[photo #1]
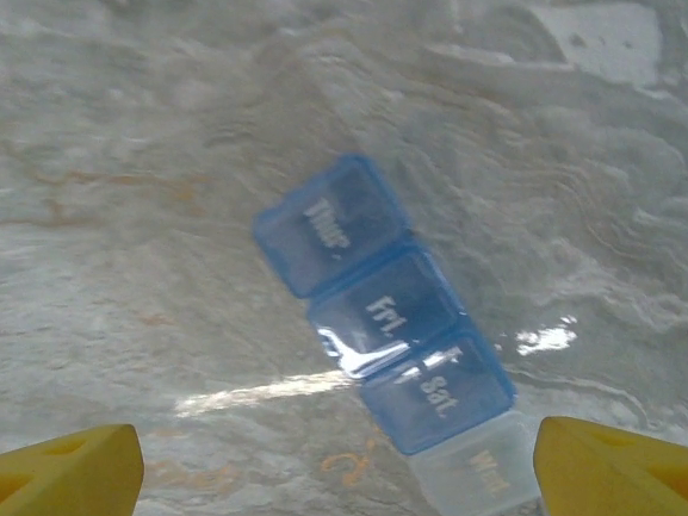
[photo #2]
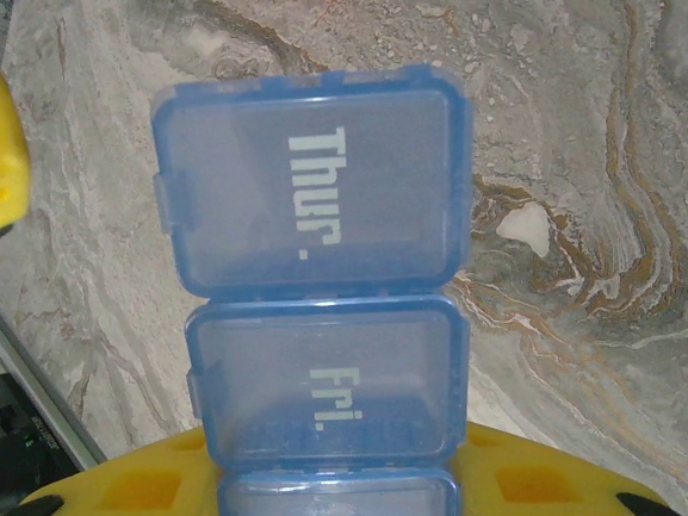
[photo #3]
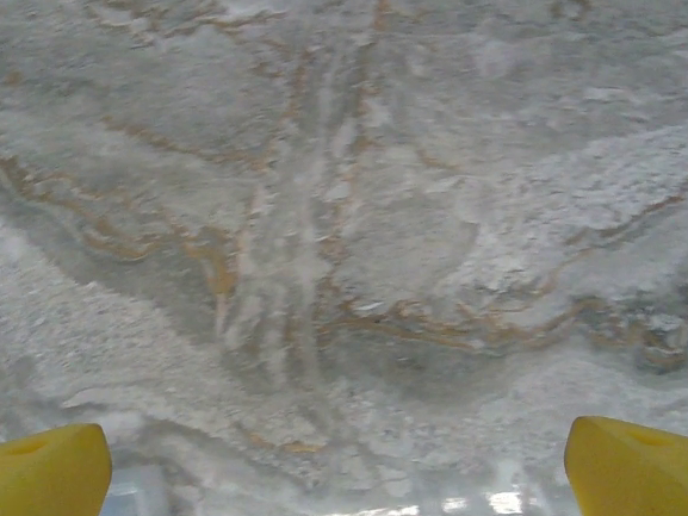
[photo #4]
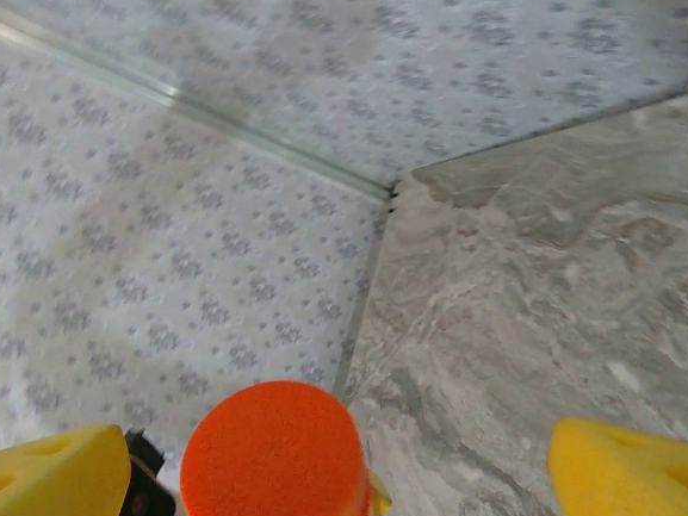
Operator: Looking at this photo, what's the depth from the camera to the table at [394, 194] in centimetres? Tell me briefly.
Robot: Looks like 86.0 cm.
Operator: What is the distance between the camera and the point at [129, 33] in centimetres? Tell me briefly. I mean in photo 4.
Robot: It's 59.1 cm away.
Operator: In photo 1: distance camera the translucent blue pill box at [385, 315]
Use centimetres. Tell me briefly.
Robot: The depth is 13.3 cm.
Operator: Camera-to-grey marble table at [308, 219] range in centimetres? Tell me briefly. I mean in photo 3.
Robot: 19.7 cm.
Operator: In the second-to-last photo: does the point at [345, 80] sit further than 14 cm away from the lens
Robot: yes
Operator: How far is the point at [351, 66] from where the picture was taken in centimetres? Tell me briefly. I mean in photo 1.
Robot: I'd say 14.1 cm.
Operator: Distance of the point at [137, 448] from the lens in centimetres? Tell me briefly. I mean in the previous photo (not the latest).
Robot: I'd say 20.3 cm.
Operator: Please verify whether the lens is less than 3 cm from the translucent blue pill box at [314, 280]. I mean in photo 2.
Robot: no
